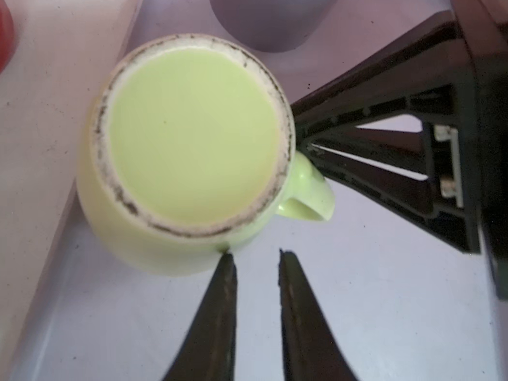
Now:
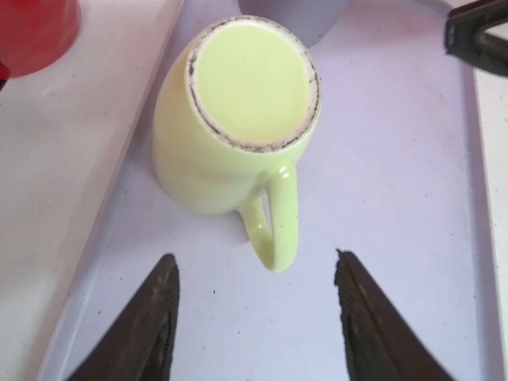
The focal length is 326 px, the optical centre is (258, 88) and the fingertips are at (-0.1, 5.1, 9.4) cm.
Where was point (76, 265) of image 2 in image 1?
[17, 340]
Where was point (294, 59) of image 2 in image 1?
[259, 99]
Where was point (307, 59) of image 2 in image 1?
[277, 96]
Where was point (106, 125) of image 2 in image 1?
[51, 163]
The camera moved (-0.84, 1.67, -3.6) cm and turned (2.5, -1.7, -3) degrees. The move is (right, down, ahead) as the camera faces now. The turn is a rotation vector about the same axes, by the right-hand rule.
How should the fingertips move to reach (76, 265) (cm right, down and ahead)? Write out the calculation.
Match in image 1: (17, 340)
Lens distortion: small
Without the rotation = (17, 340) rotated by (-2.5, 1.7, 3) degrees = (10, 344)
Disparity in y = 344 - 265 = 79 px
Pixels from centre = 344 - 88 = 256 px
Depth = (focal length * move down - pixels from centre * move ahead) / disparity = (326 * 1.67 - 256 * (-3.6)) / 79 = (544.42 - (-921.6)) / 79 = 1466.02 / 79 = 18.6 cm
Right of the camera ~ -10.4 cm
Down from the camera ~ 9.5 cm
Offset = (right, down, depth) - fingertips = (-10.4, 9.5, 18.6) - (-0.1, 5.1, 9.4) = (-10.3, 4.4, 9.2) cm
Would closing now pinch that exact spot? no
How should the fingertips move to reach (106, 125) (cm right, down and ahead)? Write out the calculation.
Match in image 1: (51, 163)
Lens distortion: small
Without the rotation = (51, 163) rotated by (-2.5, 1.7, 3) degrees = (58, 166)
Disparity in x = 58 - 106 = -48 px
Pixels from centre = 58 - 258 = -200 px
Depth = (focal length * move right - pixels from centre * move ahead) / disparity = (326 * (-0.84) - (-200) * (-3.6)) / (-48) = (-273.84 - 720) / (-48) = -993.84 / (-48) = 20.7 cm
Right of the camera ~ -9.6 cm
Down from the camera ~ 2.2 cm
Offset = (right, down, depth) - fingertips = (-9.6, 2.2, 20.7) - (-0.1, 5.1, 9.4) = (-9.5, -2.9, 11.3) cm
Would closing now pinch that exact spot? no
